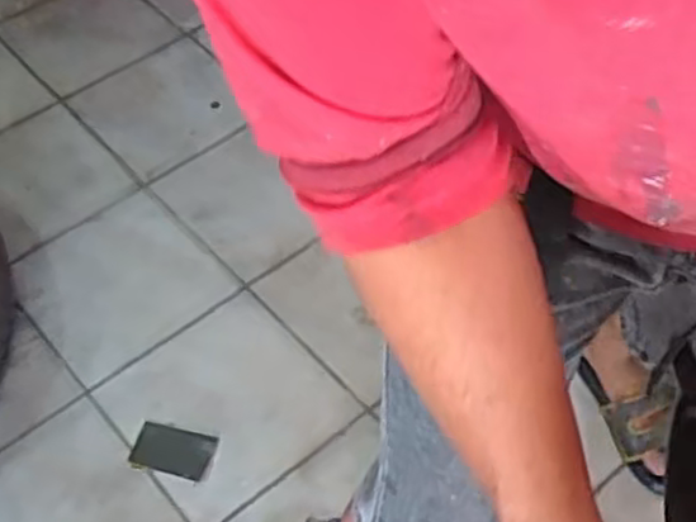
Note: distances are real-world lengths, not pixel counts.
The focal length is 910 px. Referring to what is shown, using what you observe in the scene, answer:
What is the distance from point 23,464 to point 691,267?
3.413 ft

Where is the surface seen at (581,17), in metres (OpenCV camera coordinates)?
(0.082, -0.085, 0.321)

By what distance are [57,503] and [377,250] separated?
98.7 centimetres

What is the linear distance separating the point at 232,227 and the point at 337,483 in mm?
493

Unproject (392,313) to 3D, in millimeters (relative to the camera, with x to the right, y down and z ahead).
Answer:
(21, 24, 424)

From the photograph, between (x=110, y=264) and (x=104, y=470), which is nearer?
(x=104, y=470)

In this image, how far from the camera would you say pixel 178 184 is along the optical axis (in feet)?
5.281

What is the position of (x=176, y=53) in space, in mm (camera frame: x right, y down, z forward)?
(-345, -417, 1827)

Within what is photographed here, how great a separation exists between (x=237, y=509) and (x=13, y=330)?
459mm

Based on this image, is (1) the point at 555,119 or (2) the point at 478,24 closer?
(2) the point at 478,24

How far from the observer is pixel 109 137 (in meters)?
1.735

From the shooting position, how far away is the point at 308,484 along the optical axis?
127.5 cm

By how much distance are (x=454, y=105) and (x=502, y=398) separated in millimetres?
133

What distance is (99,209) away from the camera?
1.617 meters

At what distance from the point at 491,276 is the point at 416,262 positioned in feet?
0.117

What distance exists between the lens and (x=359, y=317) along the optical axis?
143.9cm

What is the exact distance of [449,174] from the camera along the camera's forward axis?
41.5 cm

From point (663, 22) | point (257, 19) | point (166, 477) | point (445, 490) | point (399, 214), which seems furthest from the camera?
point (166, 477)

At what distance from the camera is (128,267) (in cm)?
149.5

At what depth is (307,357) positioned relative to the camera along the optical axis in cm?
139.8

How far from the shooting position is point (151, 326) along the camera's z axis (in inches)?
56.33

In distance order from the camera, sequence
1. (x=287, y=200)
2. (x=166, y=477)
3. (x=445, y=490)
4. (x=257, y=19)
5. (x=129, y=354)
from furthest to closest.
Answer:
(x=287, y=200) → (x=129, y=354) → (x=166, y=477) → (x=445, y=490) → (x=257, y=19)

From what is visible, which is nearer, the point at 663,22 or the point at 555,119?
the point at 663,22
